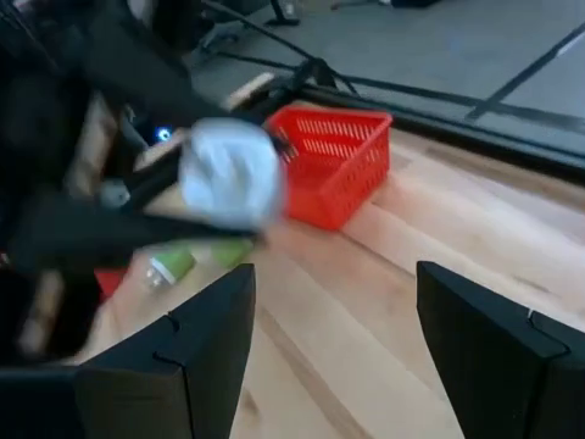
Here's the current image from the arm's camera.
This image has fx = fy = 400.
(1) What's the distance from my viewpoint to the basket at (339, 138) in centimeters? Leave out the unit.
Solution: 41.6
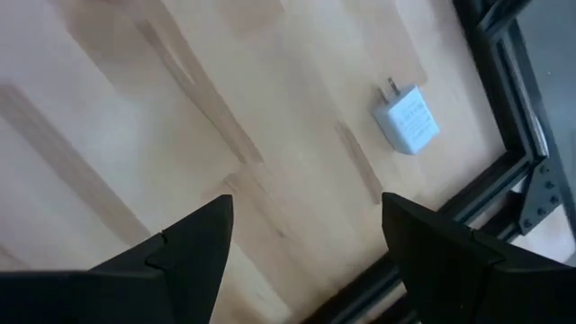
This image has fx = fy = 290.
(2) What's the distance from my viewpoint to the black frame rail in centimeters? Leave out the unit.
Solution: 29.5
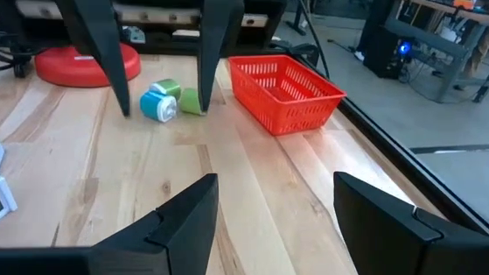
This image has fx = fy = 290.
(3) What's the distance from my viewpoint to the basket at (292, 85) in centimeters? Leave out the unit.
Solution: 46.8
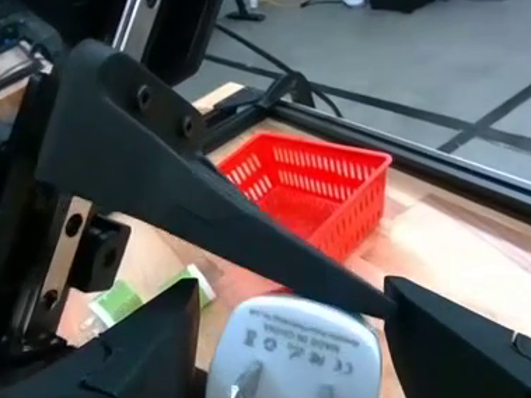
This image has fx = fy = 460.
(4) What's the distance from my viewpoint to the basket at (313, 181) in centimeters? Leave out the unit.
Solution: 42.1
